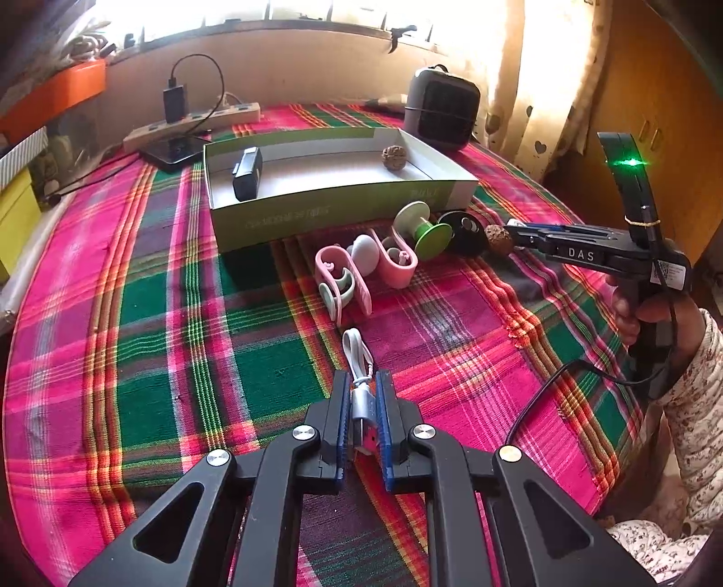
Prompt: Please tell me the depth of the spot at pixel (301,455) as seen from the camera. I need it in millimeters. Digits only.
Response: 68

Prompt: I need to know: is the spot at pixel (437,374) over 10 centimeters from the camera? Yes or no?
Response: Yes

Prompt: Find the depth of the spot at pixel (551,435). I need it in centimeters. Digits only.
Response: 12.6

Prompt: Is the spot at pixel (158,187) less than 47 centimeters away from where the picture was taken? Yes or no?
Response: Yes

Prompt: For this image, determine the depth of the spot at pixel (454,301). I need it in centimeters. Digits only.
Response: 17.8

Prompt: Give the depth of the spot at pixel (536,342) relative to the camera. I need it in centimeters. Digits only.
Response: 16.8

